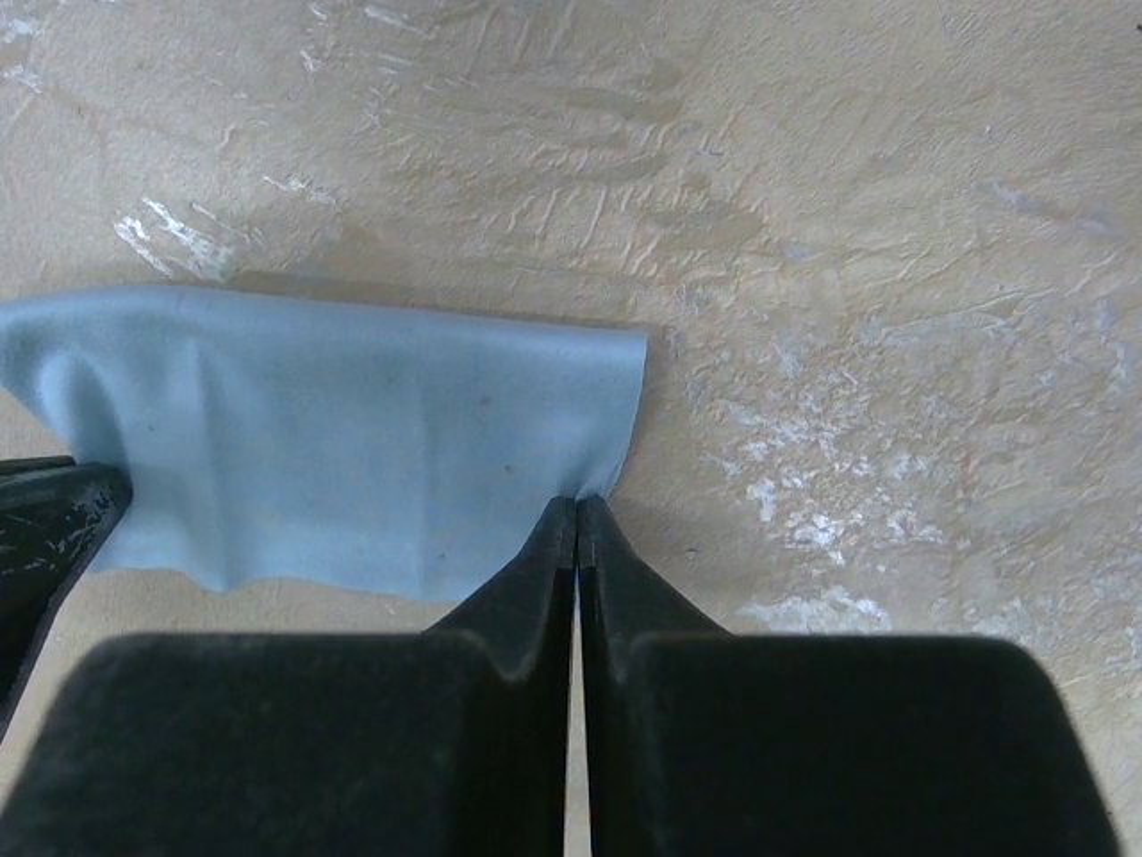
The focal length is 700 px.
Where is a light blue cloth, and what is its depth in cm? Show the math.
Pixel: (347, 445)
Edges: (46, 423), (616, 480)
Span in pixels = √((616 - 46)² + (480 - 423)²) = 573 px
True span ≈ 12.4 cm
Depth = focal length × true span / span in pixels = 700 × 12.4 / 573 = 15.1 cm
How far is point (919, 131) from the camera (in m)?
0.12
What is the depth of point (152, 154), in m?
0.14
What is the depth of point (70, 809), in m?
0.03
